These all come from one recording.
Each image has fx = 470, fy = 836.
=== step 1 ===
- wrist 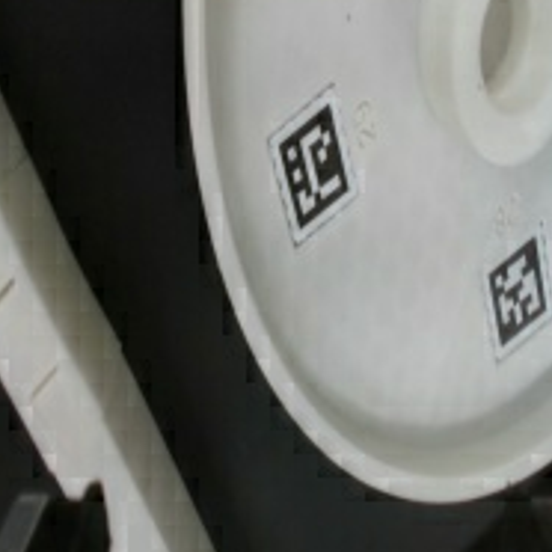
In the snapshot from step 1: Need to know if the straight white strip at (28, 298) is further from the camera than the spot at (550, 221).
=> no
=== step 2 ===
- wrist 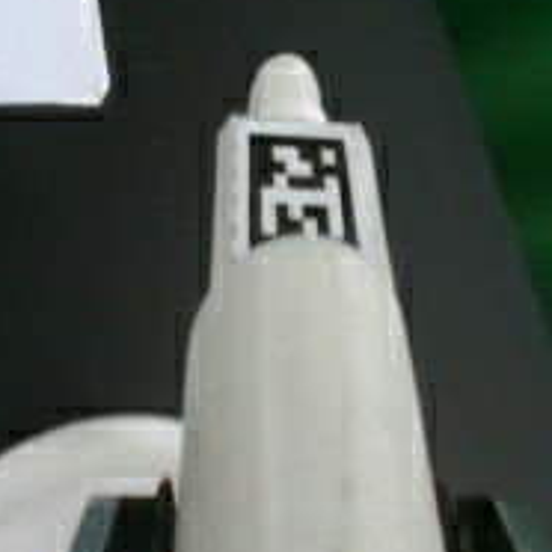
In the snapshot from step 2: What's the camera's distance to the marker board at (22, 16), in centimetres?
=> The marker board at (22, 16) has a depth from the camera of 20.3 centimetres.
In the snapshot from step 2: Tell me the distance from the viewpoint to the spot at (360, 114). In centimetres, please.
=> Relative to the camera, the spot at (360, 114) sits at a depth of 27.7 centimetres.
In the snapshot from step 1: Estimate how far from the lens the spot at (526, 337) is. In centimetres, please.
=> The range from the camera to the spot at (526, 337) is 19.3 centimetres.
